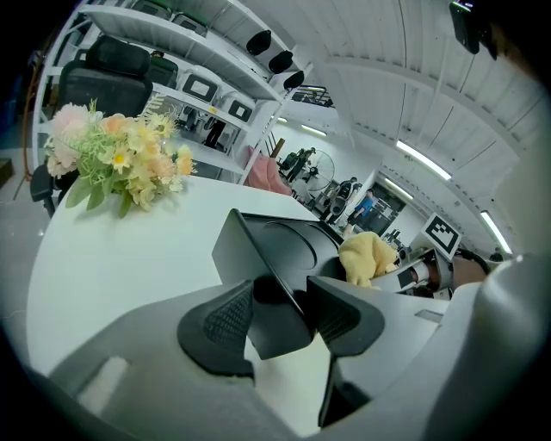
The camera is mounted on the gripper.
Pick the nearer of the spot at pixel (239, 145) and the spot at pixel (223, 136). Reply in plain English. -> Going with the spot at pixel (239, 145).
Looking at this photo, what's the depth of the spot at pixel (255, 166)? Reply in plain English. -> The spot at pixel (255, 166) sits about 1.76 m away.
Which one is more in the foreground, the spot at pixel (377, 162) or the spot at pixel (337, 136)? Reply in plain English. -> It's the spot at pixel (377, 162).
